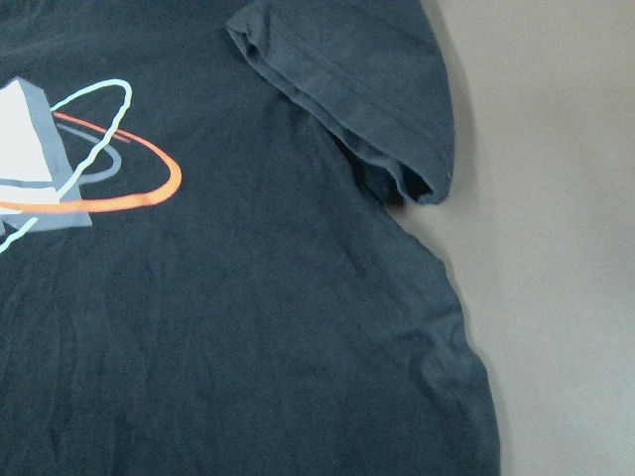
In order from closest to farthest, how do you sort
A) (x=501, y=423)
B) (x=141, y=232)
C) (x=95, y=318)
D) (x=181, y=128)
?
1. (x=501, y=423)
2. (x=95, y=318)
3. (x=141, y=232)
4. (x=181, y=128)

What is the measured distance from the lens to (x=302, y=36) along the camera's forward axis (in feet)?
0.923

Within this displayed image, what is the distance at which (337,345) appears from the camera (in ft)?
0.749

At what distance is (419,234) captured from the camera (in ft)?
0.825

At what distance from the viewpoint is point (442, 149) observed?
243 millimetres

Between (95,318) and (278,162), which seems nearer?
(95,318)

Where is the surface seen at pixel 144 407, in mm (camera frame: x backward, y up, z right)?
(-227, -85, -86)

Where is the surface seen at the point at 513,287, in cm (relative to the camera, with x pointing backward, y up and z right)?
(-23.6, -2.6, 10.0)

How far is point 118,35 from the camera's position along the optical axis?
321 mm

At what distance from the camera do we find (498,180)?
0.257 metres

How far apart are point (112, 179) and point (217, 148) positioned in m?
0.066

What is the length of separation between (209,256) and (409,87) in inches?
5.81

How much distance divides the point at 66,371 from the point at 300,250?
13.5 cm

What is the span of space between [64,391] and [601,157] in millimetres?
313

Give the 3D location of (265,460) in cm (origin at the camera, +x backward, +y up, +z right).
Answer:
(-21.2, -10.4, -2.5)

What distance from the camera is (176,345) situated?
0.239 meters

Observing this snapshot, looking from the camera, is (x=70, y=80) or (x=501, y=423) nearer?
(x=501, y=423)

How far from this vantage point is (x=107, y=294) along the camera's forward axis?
0.251 metres

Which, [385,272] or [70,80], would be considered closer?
[385,272]

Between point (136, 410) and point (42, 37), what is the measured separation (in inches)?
10.63

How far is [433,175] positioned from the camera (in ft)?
0.775

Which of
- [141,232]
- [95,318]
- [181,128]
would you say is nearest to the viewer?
[95,318]

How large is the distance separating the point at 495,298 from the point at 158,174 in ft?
0.672
